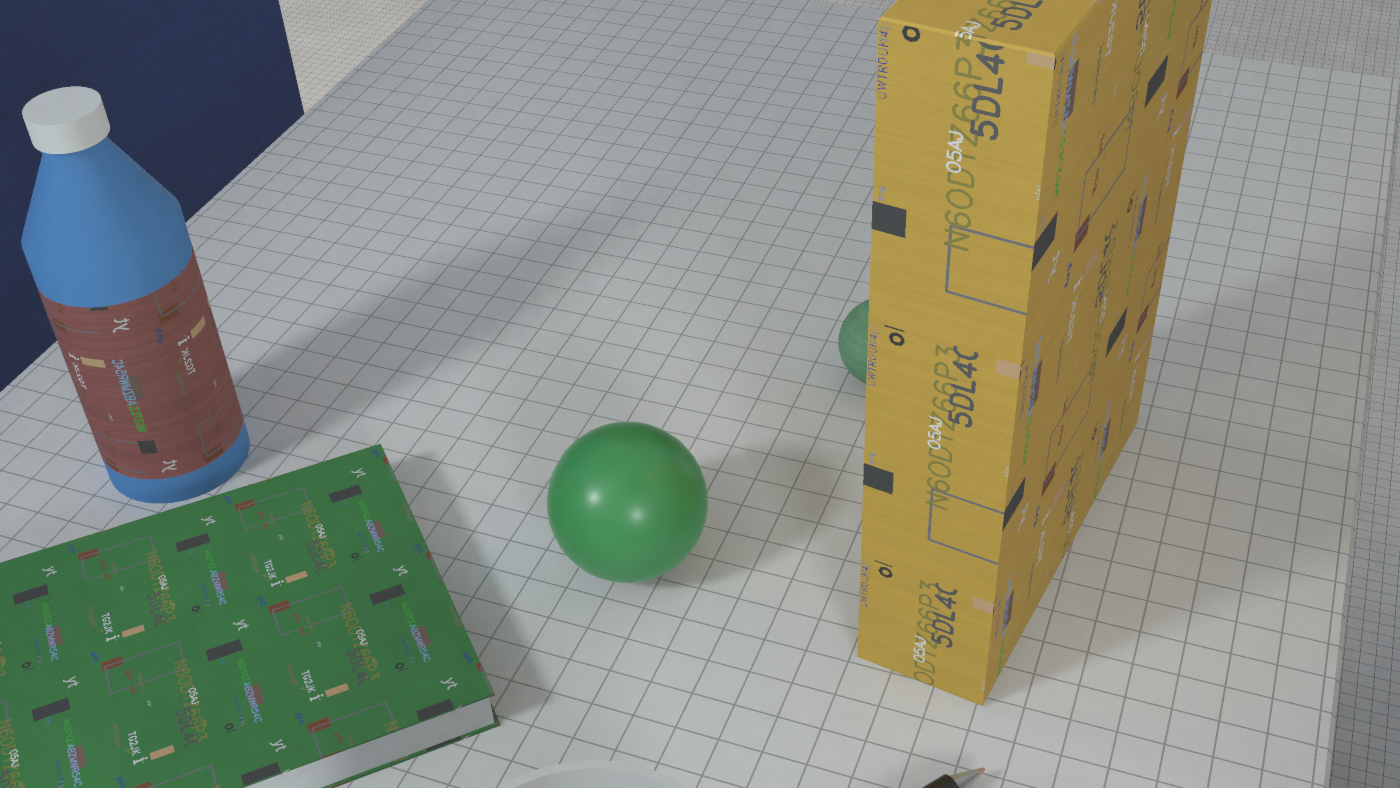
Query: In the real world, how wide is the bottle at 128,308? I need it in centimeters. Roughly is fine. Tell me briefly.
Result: roughly 6 cm
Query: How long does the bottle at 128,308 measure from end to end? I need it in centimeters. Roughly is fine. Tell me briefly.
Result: 19 cm, roughly.
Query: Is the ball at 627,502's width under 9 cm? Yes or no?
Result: Yes.
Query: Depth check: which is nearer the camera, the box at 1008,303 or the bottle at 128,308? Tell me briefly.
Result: The box is the nearer one.
